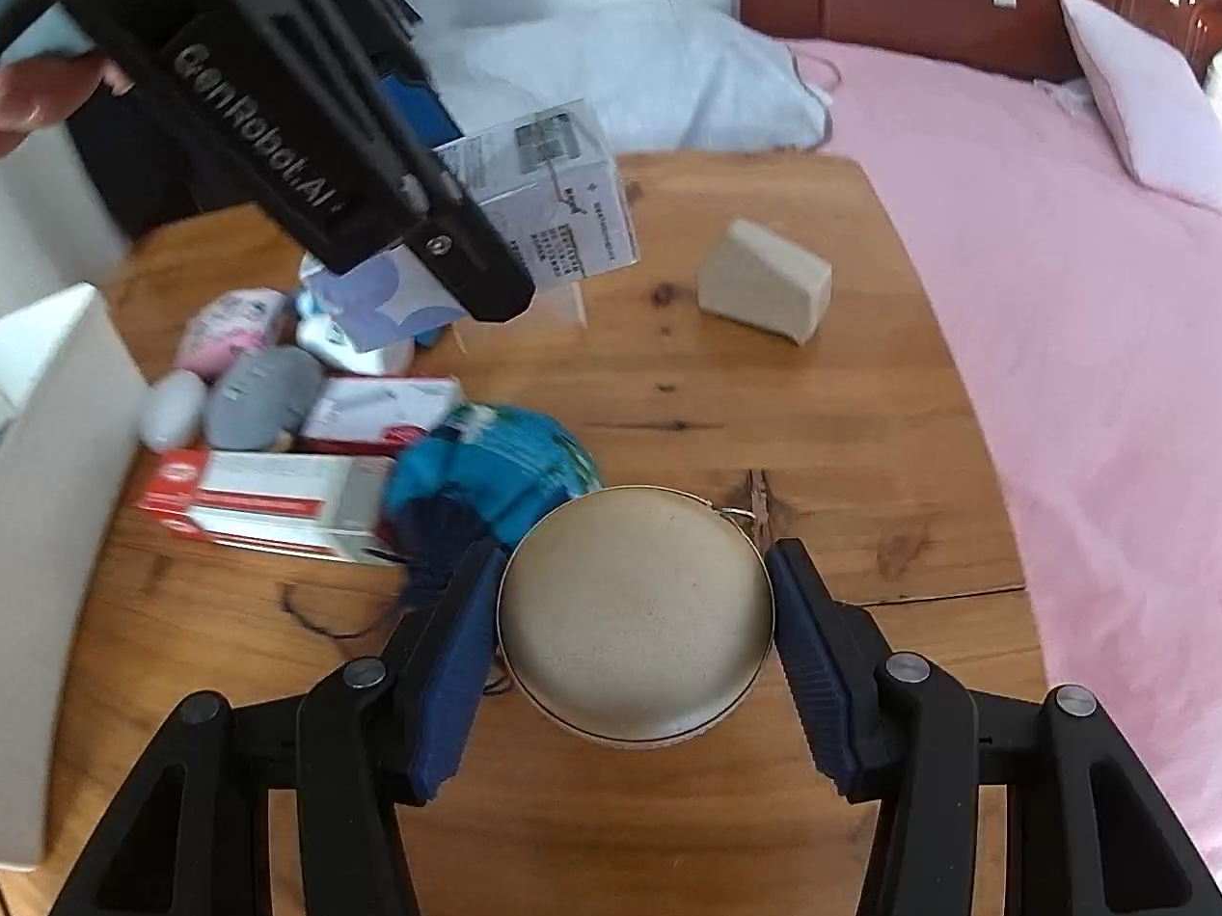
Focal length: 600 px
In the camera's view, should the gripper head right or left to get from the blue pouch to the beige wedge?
Right

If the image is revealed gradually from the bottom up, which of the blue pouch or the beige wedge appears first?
The blue pouch

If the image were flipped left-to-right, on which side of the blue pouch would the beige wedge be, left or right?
Left

